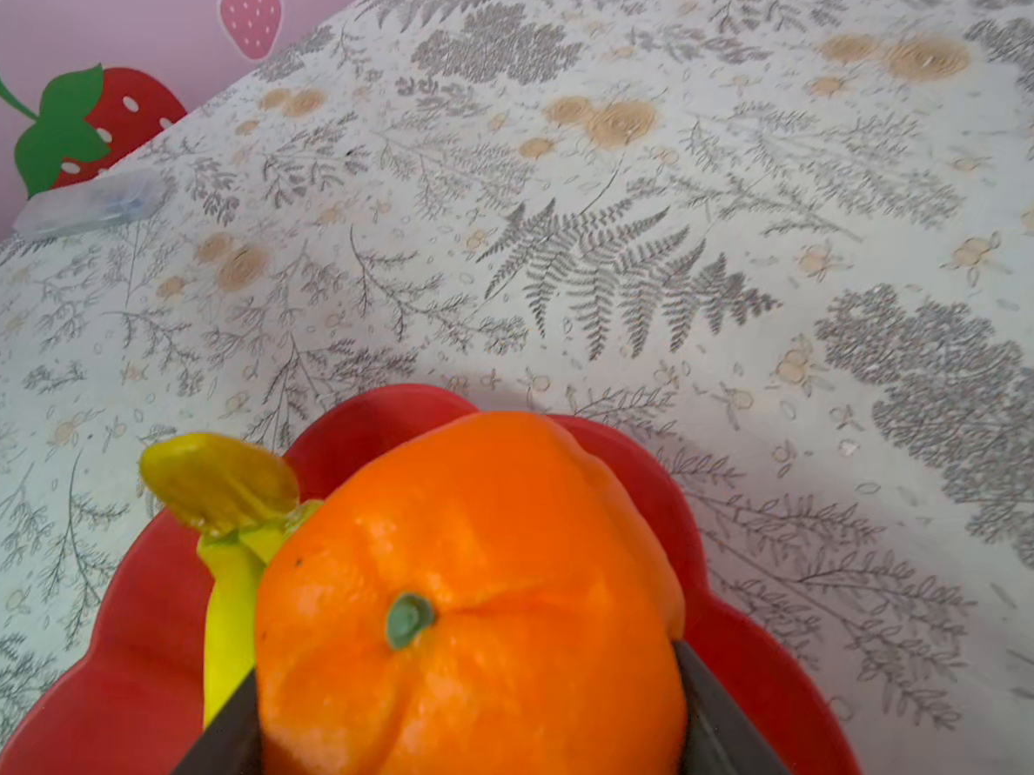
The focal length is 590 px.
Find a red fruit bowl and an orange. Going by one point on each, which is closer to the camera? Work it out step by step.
Red fruit bowl: pixel (81, 766), depth ~ 20.0 cm
Orange: pixel (476, 716), depth ~ 7.0 cm
Depths: 7.0 < 20.0
Closer: orange
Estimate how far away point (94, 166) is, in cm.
58.9
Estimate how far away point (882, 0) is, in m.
0.382
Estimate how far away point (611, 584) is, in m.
0.078
